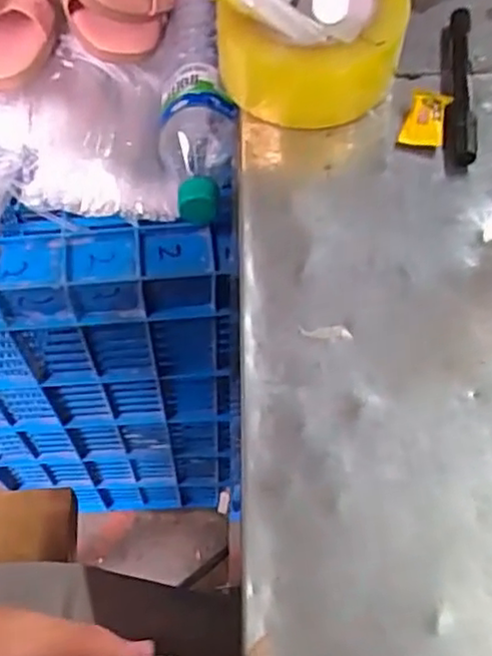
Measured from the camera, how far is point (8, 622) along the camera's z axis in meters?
0.290

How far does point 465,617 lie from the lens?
1.023ft

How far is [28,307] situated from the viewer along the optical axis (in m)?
0.555

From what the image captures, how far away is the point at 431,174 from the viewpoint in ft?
1.472

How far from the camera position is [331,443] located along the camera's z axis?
35.5 cm

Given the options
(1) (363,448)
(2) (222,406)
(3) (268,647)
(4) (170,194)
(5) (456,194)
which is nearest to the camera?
(3) (268,647)

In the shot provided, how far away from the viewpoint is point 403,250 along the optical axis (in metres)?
0.419

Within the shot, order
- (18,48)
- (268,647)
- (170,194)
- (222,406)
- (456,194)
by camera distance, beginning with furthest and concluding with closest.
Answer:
(222,406), (18,48), (170,194), (456,194), (268,647)

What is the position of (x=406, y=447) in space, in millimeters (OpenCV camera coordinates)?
(83, 63, 353)

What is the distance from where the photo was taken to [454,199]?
438mm

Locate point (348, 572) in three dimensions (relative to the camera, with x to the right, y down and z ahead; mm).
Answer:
(50, 119, 323)

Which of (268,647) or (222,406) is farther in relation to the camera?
(222,406)

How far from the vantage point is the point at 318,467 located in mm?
348

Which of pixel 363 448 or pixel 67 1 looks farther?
pixel 67 1

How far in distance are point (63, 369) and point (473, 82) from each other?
42.3 cm

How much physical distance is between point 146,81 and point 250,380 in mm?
350

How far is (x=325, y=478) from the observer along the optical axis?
0.345m

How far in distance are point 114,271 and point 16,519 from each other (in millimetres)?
225

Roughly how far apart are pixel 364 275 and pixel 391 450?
0.362 ft

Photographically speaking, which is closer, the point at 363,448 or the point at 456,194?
the point at 363,448

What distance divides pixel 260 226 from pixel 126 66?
0.267 metres

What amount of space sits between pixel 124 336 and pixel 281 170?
0.756 feet

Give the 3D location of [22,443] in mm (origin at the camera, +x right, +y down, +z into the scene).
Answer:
(-276, 142, 811)
